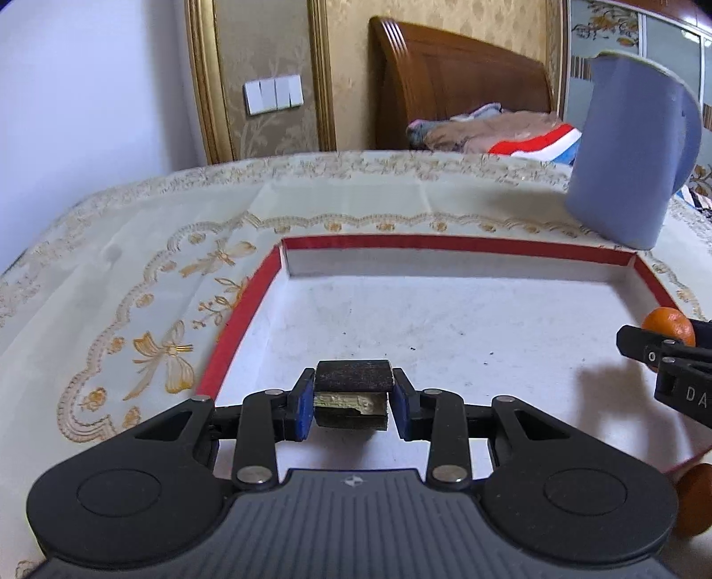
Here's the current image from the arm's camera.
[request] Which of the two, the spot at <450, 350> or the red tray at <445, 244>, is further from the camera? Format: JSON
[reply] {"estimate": "red tray at <445, 244>"}
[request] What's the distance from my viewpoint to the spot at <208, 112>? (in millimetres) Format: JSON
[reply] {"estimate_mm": 673}
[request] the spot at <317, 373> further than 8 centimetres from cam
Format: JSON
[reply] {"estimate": true}
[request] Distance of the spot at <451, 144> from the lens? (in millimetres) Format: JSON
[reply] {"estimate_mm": 916}
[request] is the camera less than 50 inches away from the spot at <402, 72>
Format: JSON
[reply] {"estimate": true}
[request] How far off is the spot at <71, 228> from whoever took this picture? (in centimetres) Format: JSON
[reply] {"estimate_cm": 41.0}
